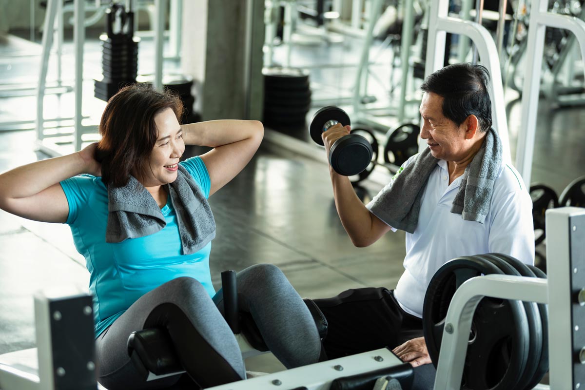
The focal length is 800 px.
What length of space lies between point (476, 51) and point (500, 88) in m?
0.38

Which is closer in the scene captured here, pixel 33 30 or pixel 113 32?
pixel 113 32

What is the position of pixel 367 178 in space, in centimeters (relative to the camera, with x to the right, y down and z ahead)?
(44, -10, 470)

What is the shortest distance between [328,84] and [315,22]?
0.48 m

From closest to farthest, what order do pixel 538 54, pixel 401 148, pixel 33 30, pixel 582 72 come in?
pixel 538 54
pixel 401 148
pixel 33 30
pixel 582 72

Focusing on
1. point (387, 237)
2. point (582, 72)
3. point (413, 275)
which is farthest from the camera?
point (582, 72)

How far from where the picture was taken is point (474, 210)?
187 centimetres

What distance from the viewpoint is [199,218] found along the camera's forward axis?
1.94 metres

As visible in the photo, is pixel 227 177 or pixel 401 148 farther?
pixel 401 148

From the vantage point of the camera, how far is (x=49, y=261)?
3.24m

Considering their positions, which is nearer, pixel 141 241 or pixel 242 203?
pixel 141 241

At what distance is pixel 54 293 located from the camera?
117cm

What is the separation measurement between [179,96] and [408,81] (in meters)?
4.61

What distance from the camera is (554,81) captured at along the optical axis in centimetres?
693

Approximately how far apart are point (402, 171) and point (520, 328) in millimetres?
694

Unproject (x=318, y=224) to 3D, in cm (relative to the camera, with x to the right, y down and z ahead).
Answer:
(13, 15, 396)

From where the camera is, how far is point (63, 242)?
3467mm

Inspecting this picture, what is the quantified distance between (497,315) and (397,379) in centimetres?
24

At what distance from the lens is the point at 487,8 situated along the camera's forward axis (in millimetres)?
5914

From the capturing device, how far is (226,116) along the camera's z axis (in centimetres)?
567

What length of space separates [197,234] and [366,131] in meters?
2.79

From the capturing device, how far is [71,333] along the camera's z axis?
1172 mm

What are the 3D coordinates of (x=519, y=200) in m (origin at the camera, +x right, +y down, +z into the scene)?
(0.54, 0.01, 1.90)
